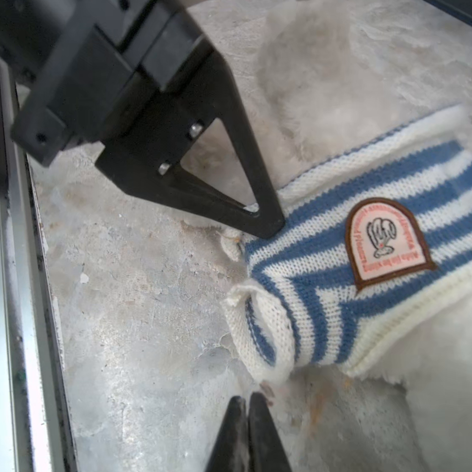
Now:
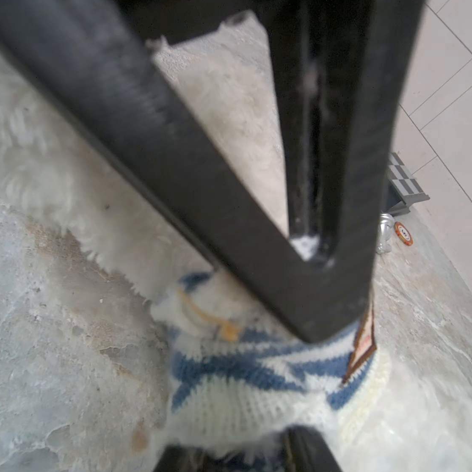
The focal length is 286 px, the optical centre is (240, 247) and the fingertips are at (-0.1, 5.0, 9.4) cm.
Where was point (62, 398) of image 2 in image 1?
[222, 317]
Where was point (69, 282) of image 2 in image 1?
[207, 246]
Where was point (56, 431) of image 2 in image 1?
[224, 337]
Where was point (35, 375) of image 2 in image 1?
[204, 306]
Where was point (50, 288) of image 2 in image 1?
[197, 252]
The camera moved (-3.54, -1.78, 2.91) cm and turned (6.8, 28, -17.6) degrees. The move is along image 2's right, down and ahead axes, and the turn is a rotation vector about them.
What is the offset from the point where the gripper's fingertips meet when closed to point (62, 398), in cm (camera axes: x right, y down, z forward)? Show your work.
Same point in image 1: (222, 317)
Lens distortion: small
Without the rotation = (222, 317) rotated by (-6.8, -28, 17.6) degrees = (28, 336)
Disparity in y = 336 − 398 = -62 px
Pixels from centre = 336 − 247 = 89 px
Depth = (focal length × move down − pixels from centre × move ahead) ÷ disparity = (286 × (-1.78) − 89 × 2.91) ÷ (-62) = (-509.08 − 258.99) ÷ (-62) = -768.07 ÷ (-62) = 12.4 cm
Right of the camera ≈ -7.7 cm
Down from the camera ≈ 6.0 cm
Offset = (right, down, depth) − fingertips = (-7.7, 6.0, 12.4) − (-0.1, 5.0, 9.4) = (-7.6, 1.0, 3.0) cm
Would the fingertips close on that exact spot? no
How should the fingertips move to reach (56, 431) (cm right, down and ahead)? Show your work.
Same point in image 1: (224, 337)
Lens distortion: small
Without the rotation = (224, 337) rotated by (-6.8, -28, 17.6) degrees = (21, 362)
Disparity in y = 362 − 431 = -69 px
Pixels from centre = 362 − 247 = 115 px
Depth = (focal length × move down − pixels from centre × move ahead) ÷ disparity = (286 × (-1.78) − 115 × 2.91) ÷ (-69) = (-509.08 − 334.65) ÷ (-69) = -843.73 ÷ (-69) = 12.2 cm
Right of the camera ≈ -7.8 cm
Down from the camera ≈ 7.3 cm
Offset = (right, down, depth) − fingertips = (-7.8, 7.3, 12.2) − (-0.1, 5.0, 9.4) = (-7.7, 2.3, 2.8) cm
Would the fingertips close on that exact spot? no
